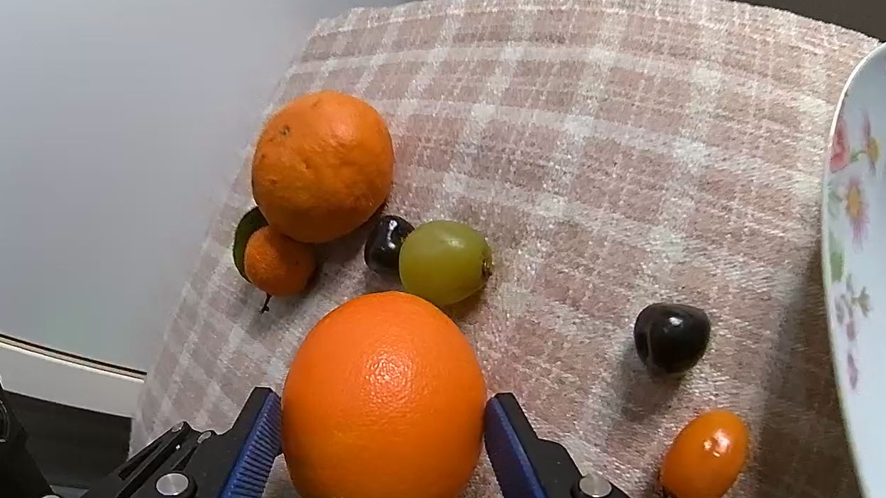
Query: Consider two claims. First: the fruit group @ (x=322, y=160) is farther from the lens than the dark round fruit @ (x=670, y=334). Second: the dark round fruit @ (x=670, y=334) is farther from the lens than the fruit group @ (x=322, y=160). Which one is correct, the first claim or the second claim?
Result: the first claim
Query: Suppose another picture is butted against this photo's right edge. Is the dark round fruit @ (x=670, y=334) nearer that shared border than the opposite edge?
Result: yes
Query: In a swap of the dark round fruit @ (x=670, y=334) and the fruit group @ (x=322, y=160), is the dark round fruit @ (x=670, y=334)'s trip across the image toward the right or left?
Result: left
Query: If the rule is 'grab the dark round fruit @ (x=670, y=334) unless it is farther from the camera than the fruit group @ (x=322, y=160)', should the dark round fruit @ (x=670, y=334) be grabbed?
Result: yes
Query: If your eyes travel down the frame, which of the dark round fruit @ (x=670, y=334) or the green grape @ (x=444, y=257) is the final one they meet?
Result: the dark round fruit
